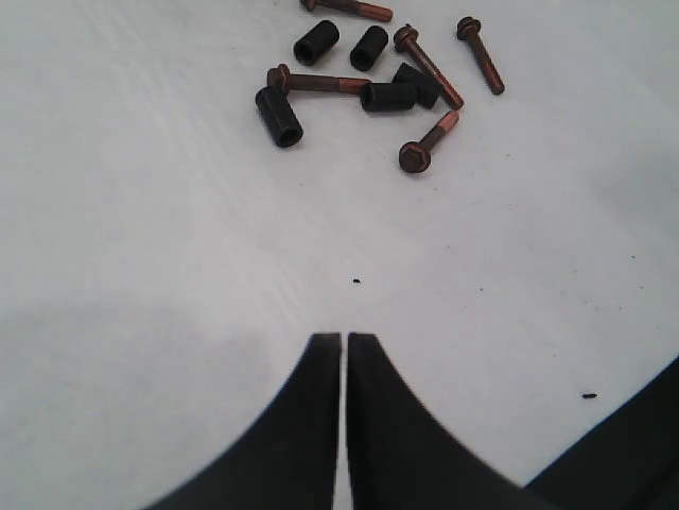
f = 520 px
For a two-finger grasp, how wide is the matte black cylindrical sleeve at pixel (279, 117)?
Answer: 0.7 inches
How far from the camera would you say the rusty bolt at pixel (406, 36) is?
a) 32.1 inches
b) 7.3 inches
c) 67.5 inches
d) 15.3 inches
Answer: d) 15.3 inches
Okay, and how long is the matte black cylindrical sleeve at pixel (279, 117)?
a) 1.5 inches
b) 3.1 inches
Answer: a) 1.5 inches
